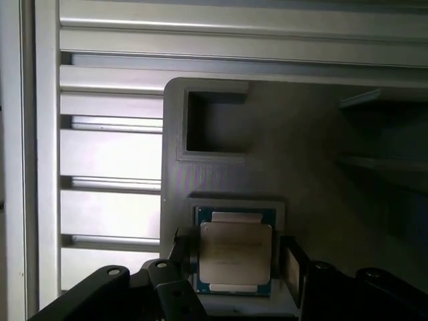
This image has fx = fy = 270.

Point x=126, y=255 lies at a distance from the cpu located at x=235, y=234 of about 0.08 metres.
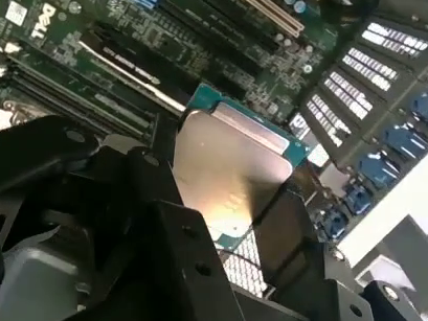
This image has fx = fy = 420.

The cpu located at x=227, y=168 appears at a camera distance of 0.14 metres.
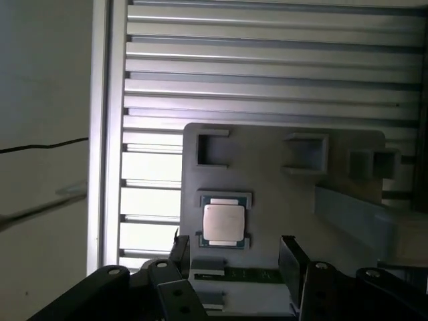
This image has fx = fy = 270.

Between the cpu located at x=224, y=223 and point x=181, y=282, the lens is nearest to point x=181, y=282.
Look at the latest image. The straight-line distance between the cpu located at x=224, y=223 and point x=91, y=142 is 0.17 metres.
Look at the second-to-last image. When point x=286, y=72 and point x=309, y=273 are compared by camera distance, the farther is point x=286, y=72.
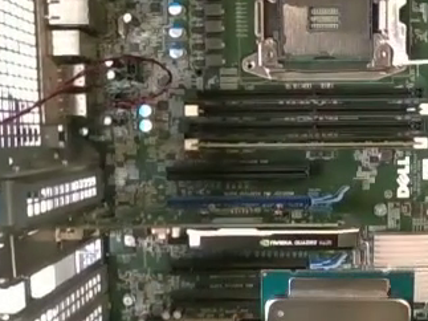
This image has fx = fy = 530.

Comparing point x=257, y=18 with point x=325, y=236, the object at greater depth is point x=257, y=18.
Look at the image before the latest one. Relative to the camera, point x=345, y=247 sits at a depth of 0.29 metres.
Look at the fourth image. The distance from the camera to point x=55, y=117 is 0.33 metres.
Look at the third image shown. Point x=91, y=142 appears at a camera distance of 0.29 metres.
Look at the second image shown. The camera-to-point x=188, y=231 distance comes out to 0.09 metres.
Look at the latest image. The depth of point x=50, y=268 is 0.28 metres.
